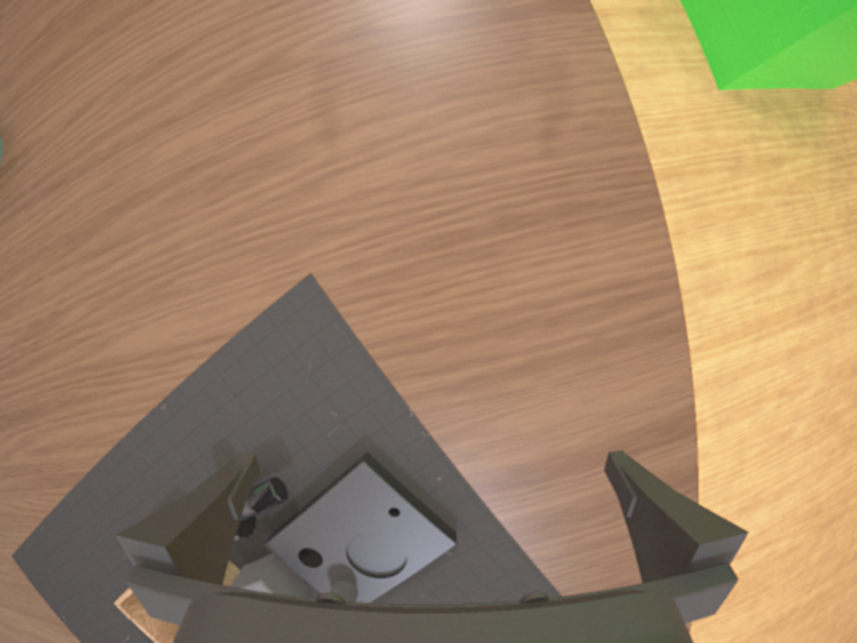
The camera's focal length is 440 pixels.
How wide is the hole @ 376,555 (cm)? 3.8
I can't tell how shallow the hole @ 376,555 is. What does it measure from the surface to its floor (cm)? 0.3
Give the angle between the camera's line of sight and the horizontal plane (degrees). 83
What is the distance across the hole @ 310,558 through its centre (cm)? 1.7
